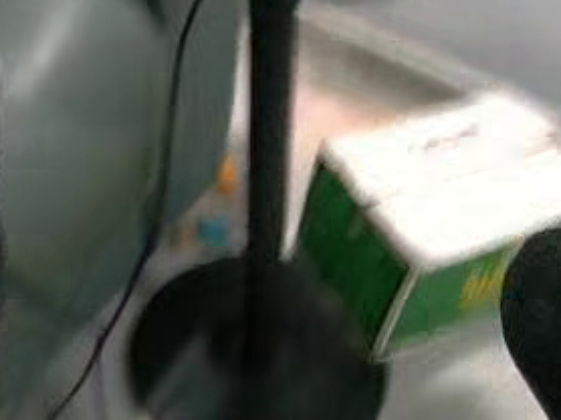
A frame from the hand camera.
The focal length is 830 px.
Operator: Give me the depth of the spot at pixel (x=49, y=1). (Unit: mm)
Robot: ~647 millimeters
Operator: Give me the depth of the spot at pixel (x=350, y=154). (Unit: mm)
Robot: ~917 millimeters
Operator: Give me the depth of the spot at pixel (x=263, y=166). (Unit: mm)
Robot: ~722 millimeters
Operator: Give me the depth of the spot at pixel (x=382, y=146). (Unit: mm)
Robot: ~936 millimeters
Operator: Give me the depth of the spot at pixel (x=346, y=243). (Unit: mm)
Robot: ~937 millimeters
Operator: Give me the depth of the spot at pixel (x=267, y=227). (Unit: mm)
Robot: ~776 millimeters
